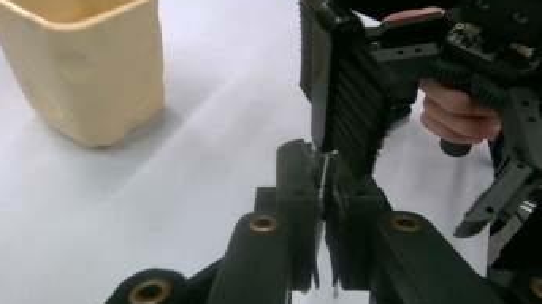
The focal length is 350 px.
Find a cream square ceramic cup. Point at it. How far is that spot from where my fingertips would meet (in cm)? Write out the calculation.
Where the fingertips would meet: at (311, 170), depth ≈ 11.4 cm
Cream square ceramic cup: at (73, 8), depth ≈ 25.8 cm
Ahead = object depth - fingertip depth = 25.8 - 11.4 = 14.4 cm
Right of the fingertips ≈ -16.8 cm
Down from the fingertips ≈ -11.3 cm
Straight-line distance = √(ahead² + right² + down²) = √(14.4² + (-16.8)² + (-11.3)²) = 24.8 cm
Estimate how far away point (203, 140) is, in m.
0.295
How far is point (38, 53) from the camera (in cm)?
19.9
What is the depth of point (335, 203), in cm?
8.5
